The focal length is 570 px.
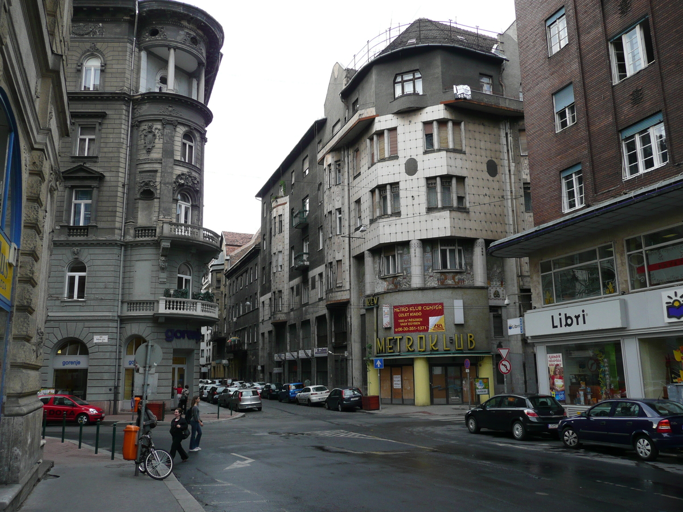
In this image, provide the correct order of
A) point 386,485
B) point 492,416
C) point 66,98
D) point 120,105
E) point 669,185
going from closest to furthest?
point 386,485 → point 66,98 → point 669,185 → point 492,416 → point 120,105

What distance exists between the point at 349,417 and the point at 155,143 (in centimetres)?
1940

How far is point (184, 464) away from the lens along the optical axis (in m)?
14.0

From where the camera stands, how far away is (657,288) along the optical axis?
63.6ft

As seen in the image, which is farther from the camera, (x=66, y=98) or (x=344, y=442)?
(x=344, y=442)

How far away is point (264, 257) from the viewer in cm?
6756

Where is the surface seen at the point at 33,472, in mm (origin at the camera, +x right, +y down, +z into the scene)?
(-5581, 3929, 10375)

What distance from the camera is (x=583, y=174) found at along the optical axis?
22.4 meters

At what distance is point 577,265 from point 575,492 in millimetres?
14484

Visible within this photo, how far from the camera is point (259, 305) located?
6944 centimetres

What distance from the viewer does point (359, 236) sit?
4184 cm

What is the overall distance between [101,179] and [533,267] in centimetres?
2410

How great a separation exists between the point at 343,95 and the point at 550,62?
23607 mm

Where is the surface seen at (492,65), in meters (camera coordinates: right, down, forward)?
(11.01, -13.91, 41.66)

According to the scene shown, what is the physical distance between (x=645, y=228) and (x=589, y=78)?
21.6 ft

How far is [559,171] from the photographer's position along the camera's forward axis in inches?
940

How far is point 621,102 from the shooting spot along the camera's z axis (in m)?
20.9

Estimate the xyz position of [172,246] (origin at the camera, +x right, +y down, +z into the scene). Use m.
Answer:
(-9.84, -0.55, 33.34)

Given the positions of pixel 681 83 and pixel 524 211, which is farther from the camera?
pixel 524 211

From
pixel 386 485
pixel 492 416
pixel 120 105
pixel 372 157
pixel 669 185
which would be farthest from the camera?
pixel 372 157

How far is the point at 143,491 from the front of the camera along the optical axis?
10.3 meters

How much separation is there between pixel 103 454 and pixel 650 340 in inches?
703

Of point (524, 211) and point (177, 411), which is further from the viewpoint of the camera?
point (524, 211)
